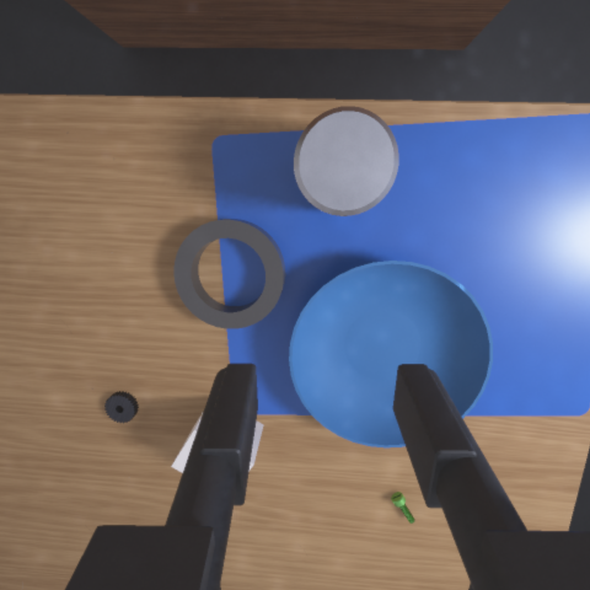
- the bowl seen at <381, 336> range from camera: 0.403 m
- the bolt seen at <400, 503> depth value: 0.438 m
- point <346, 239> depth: 0.385 m
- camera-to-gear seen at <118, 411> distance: 0.441 m
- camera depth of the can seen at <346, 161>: 0.264 m
